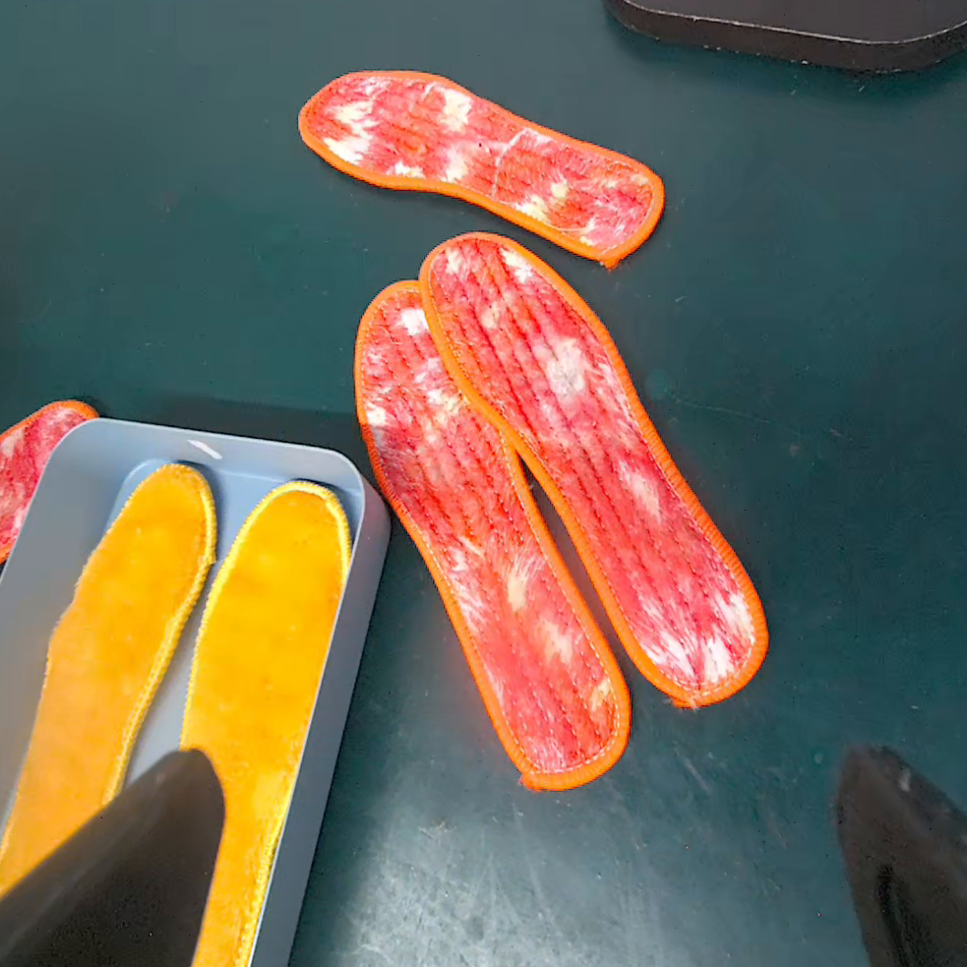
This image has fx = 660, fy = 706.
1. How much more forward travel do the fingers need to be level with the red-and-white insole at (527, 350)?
The red-and-white insole at (527, 350): 245 millimeters.
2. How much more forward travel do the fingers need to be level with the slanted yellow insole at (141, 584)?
The slanted yellow insole at (141, 584): 202 millimeters.
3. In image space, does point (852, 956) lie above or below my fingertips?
In the image, point (852, 956) is below the fingertips.
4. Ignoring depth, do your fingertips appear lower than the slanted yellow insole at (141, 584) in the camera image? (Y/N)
Y.
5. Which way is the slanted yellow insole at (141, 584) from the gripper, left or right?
My answer: left.
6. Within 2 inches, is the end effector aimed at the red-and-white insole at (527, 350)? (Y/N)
Y
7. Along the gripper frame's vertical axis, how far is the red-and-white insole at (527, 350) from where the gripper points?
It's 30 millimeters down in the gripper's frame.
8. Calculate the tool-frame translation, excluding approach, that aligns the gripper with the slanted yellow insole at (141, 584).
It's 191 millimeters left and 132 millimeters down.
